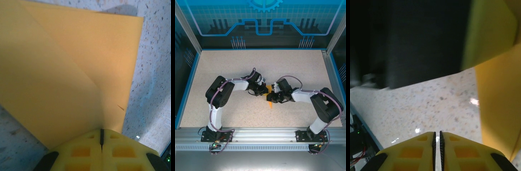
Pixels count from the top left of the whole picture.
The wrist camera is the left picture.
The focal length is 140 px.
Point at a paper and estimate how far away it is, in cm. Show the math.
Location: (57, 71)
Edge pixels: (44, 144), (64, 6)
Size in the image = √((64 - 44)² + (144 - 6)²) = 139 px
Real size ≈ 5.8 cm
Distance = focal length × real size / size in the image = 140 × 5.8 / 139 = 5.8 cm
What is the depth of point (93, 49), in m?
0.063
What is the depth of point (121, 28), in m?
0.071
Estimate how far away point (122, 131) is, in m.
0.125
